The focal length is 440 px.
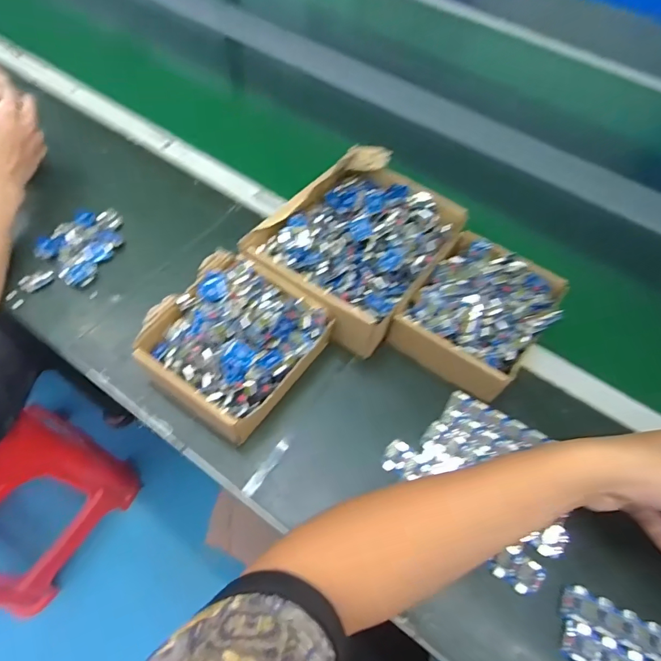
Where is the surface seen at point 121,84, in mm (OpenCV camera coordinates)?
(-1013, -1178, 2162)

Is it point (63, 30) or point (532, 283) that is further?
point (63, 30)

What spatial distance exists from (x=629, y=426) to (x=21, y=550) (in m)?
1.251

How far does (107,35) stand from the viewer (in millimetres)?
1994

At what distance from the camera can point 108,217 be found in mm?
577

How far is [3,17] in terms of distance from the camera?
1.832 m

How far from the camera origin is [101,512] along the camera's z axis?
1.049 m

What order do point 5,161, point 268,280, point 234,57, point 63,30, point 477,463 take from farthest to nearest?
point 63,30 > point 234,57 > point 5,161 > point 268,280 > point 477,463

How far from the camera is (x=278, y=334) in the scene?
1.465 ft

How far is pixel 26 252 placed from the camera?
1.872ft

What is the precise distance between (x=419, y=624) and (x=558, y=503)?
0.538 feet

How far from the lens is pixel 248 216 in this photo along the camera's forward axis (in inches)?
24.89

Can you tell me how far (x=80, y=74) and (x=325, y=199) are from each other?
2.202 m

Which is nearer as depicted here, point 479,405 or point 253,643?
point 253,643

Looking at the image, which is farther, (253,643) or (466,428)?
(466,428)

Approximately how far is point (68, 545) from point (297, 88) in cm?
159.5

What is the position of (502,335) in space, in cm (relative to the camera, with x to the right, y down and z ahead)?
(18.1, 0.7, 47.4)

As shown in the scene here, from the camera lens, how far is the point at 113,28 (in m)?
1.971

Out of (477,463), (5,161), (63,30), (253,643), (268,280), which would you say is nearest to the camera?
(253,643)

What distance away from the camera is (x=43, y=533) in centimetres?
102.3

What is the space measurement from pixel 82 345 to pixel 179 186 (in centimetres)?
29.1

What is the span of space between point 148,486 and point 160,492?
4.0 centimetres

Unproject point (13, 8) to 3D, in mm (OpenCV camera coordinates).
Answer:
(-1293, -1301, 1823)
